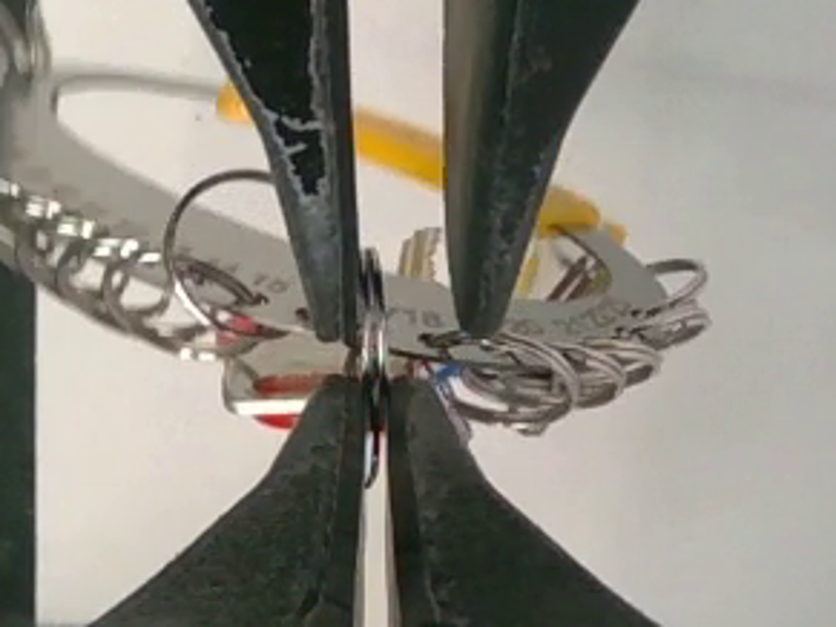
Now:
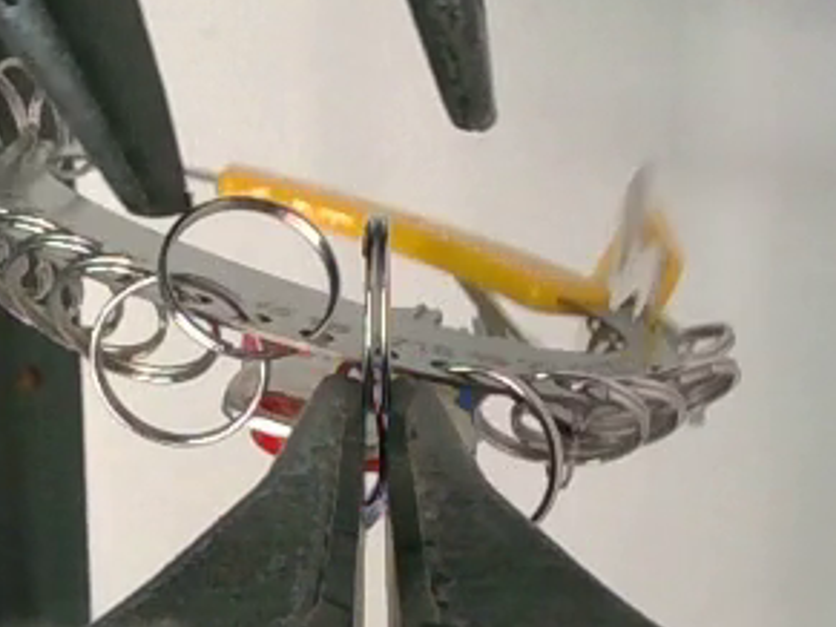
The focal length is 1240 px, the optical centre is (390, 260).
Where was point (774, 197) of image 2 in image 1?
[778, 42]
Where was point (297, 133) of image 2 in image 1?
out of view
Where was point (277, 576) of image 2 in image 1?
on the gripper
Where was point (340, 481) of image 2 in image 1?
on the gripper
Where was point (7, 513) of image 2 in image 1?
out of view
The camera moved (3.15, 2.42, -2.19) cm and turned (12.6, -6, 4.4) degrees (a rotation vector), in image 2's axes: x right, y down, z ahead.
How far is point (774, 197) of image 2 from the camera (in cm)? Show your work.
Same point in image 1: (778, 42)
Lens distortion: small
Without the rotation = (778, 42) rotated by (-12.6, 6, -4.4) degrees = (910, 279)
Shift in x = 910 - 774 = 136 px
Pixels from centre = 910 - 390 = 520 px
Depth = (focal length × move right - pixels from centre × move ahead) / shift = (1240 × 3.15 - 520 × (-2.19)) / 136 = (3906 - (-1138.8)) / 136 = 5044.8 / 136 = 37.1 cm
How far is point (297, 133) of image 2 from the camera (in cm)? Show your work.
Same point in image 1: out of view, so can't triangulate
Depth by eye ≈ 36.3 cm
